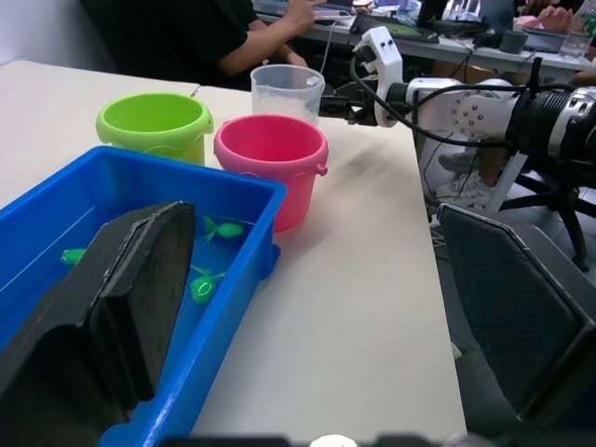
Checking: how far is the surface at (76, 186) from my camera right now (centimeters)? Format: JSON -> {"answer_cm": 31.3}
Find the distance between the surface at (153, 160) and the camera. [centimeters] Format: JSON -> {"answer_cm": 32.8}
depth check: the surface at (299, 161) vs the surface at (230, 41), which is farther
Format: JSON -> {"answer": "surface at (230, 41)"}
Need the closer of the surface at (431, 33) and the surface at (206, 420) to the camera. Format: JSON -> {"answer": "surface at (206, 420)"}
